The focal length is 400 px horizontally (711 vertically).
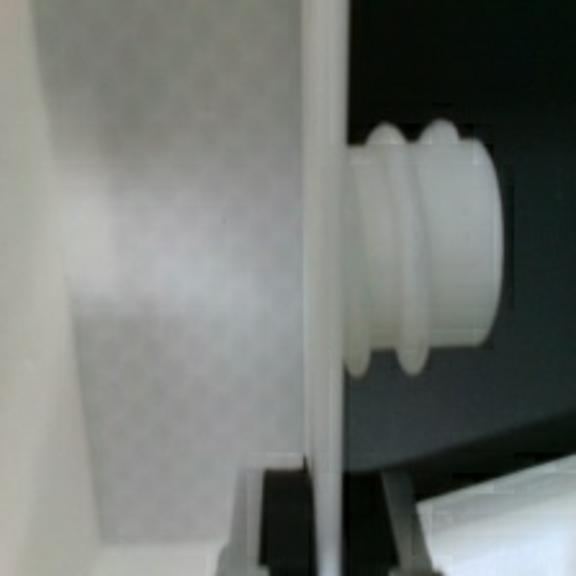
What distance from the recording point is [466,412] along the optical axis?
114mm

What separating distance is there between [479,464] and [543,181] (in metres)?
0.047

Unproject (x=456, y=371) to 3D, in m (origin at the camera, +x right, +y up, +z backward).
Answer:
(0.045, -0.014, -0.111)

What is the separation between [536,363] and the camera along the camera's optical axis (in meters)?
0.111

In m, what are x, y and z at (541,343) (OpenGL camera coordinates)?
(0.067, -0.009, -0.110)

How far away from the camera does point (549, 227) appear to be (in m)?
0.104

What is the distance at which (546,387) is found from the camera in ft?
0.368

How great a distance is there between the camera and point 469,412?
0.373 feet

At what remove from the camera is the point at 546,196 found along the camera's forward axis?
103mm

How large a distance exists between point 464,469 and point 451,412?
0.012 meters

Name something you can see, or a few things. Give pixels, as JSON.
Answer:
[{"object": "thin white panel", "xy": [325, 232]}]

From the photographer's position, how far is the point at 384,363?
11.0 cm

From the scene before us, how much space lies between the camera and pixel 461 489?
0.388 feet
